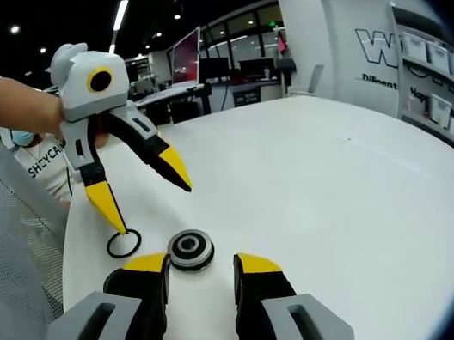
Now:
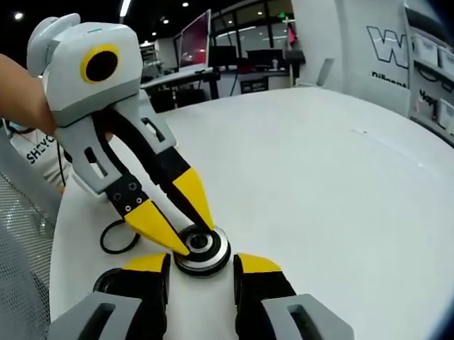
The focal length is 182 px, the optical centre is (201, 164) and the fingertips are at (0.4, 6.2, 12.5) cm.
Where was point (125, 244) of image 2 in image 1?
[129, 248]
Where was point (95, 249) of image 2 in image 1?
[103, 255]
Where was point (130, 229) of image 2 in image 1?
[133, 233]
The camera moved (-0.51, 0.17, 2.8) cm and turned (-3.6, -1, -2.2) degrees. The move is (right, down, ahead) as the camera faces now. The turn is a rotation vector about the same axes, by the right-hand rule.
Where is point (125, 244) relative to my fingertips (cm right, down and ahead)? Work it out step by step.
Match in image 1: (129, 248)
Lens distortion: too large to triangulate
Depth by eye ≈ 14.5 cm
Right of the camera ≈ -7.0 cm
Down from the camera ≈ 7.3 cm
Offset = (right, down, depth) - fingertips = (-7.0, 7.3, 14.5) - (0.4, 6.2, 12.5) = (-7.4, 1.1, 2.0) cm
Between the fingers? no
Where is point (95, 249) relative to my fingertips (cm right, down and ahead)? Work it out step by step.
Match in image 1: (103, 255)
Lens distortion: significant, but it mostly cancels in the depth
Corrected for the turn = (103, 255) rotated by (3.6, 1, 2.2) degrees = (107, 237)
Shift in x = 107 - 95 = 12 px
Pixels from centre = 107 - 201 = -94 px
Depth = (focal length × move right - pixels from centre × move ahead) / shift = (182 × (-0.51) - (-94) × 2.8) / 12 = (-92.82 - (-263.2)) / 12 = 170.38 / 12 = 14.2 cm
Right of the camera ≈ -10.3 cm
Down from the camera ≈ 8.3 cm
Offset = (right, down, depth) - fingertips = (-10.3, 8.3, 14.2) - (0.4, 6.2, 12.5) = (-10.7, 2.1, 1.7) cm
Between the fingers? no
